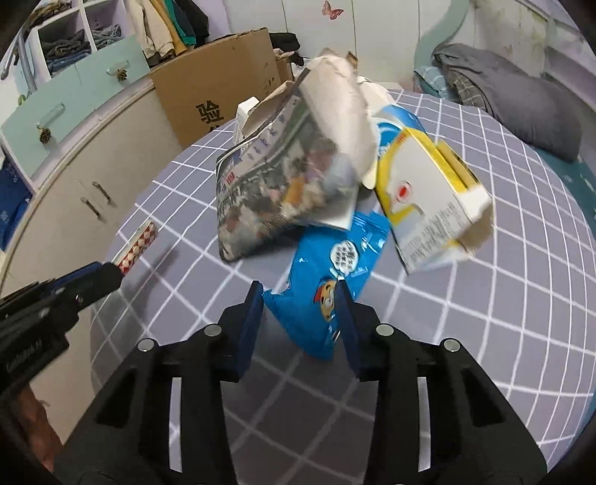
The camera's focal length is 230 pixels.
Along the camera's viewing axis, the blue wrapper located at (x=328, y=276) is 12.8 cm out.
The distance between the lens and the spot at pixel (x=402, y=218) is 13.6 cm.
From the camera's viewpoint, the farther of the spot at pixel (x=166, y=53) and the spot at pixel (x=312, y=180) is the spot at pixel (x=166, y=53).
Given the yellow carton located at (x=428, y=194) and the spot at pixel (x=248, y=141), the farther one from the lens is the spot at pixel (x=248, y=141).
